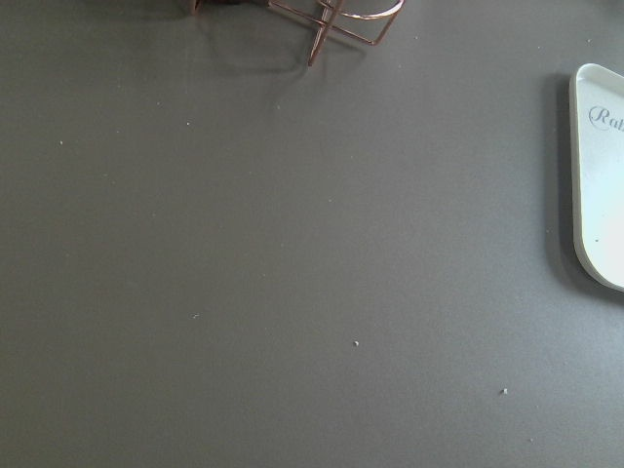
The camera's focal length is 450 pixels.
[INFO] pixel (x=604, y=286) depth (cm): 36.9
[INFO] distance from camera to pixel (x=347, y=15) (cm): 34.9
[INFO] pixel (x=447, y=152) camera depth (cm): 35.6
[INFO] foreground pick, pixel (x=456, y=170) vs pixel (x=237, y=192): pixel (x=237, y=192)
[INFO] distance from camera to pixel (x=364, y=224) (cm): 31.3
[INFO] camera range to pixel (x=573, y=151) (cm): 39.0
